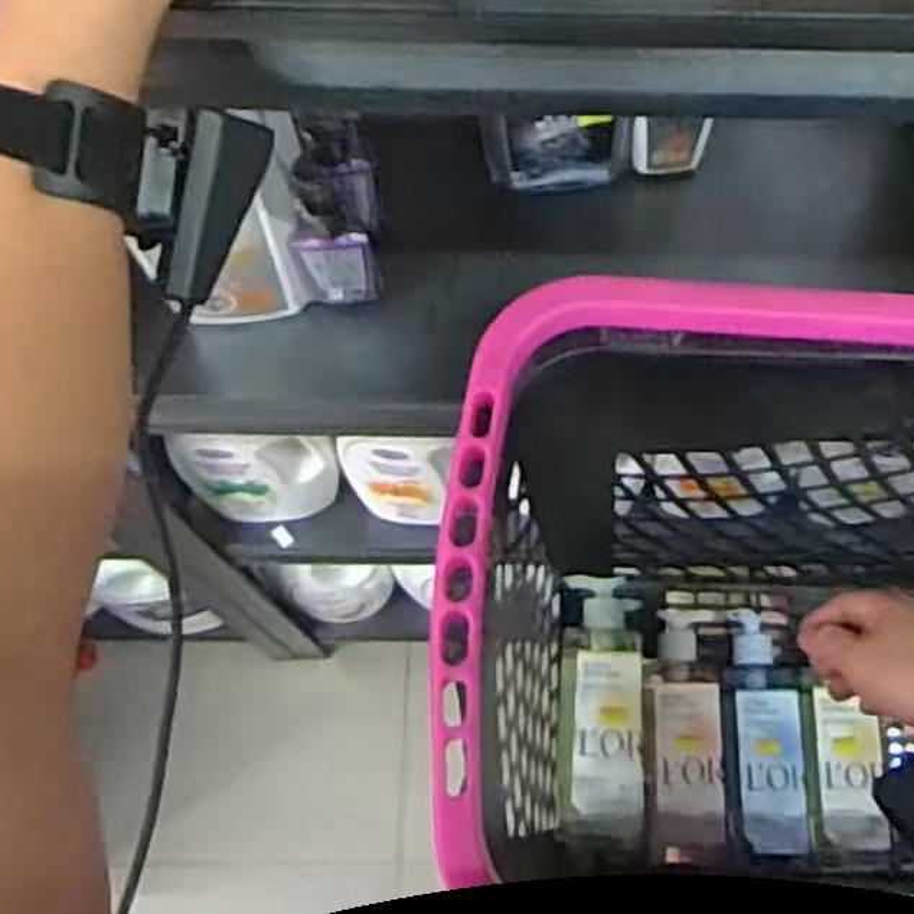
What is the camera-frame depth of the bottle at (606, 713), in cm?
90.8
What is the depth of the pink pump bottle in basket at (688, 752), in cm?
93.7
